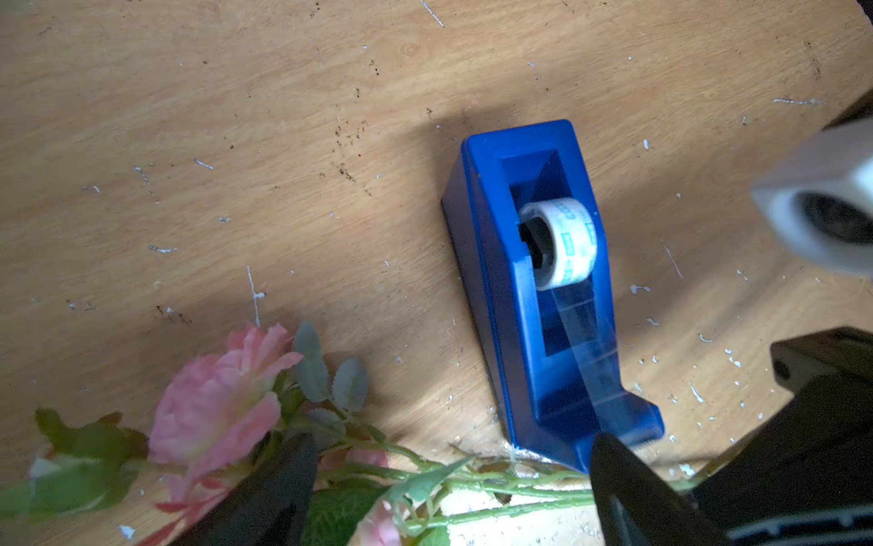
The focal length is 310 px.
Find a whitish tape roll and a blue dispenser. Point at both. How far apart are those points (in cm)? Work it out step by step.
Whitish tape roll: at (559, 222), depth ~ 12.7 cm
Blue dispenser: at (547, 334), depth ~ 14.2 cm
Gap across the image ~ 4.6 cm
Depth gap = 14.2 - 12.7 = 1.5 cm
Total distance = sqrt(gap across the image**2 + depth gap**2) = sqrt(4.6**2 + 1.5**2) = 4.8 cm
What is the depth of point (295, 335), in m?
0.164
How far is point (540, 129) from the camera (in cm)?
14.5
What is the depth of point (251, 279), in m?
0.169
